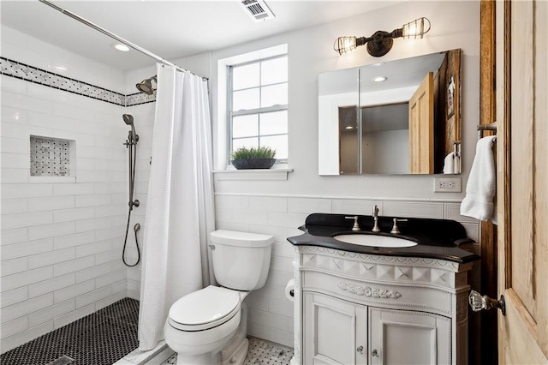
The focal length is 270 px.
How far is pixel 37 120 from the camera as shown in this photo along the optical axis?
2.06 metres

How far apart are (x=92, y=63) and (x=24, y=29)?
521 mm

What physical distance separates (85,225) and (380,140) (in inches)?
98.4

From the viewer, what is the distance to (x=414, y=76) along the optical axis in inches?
65.0

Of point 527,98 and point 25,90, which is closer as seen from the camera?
point 527,98

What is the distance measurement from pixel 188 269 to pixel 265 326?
0.74m

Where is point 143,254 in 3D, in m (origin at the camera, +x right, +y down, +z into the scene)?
(-0.89, 0.49, 1.84)

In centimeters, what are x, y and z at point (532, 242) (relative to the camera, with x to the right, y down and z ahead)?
(52, 12, 55)

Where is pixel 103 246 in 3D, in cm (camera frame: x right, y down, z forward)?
(-158, 59, 251)

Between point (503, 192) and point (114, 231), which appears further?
point (114, 231)

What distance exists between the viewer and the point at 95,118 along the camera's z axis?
2469mm

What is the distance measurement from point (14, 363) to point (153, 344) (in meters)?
0.87

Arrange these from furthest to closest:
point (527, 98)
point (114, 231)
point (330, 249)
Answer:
point (114, 231) → point (330, 249) → point (527, 98)

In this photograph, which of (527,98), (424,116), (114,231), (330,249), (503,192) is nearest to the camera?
(527,98)

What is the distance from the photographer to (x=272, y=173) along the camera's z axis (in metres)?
2.05

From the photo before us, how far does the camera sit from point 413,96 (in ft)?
5.44

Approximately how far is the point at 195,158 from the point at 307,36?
3.96 ft

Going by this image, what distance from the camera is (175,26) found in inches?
75.9

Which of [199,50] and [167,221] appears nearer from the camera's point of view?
[167,221]

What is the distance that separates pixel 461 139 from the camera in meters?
1.55

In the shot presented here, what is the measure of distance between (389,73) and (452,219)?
964 mm

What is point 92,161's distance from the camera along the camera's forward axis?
244 cm

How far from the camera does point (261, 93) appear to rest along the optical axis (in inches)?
91.0
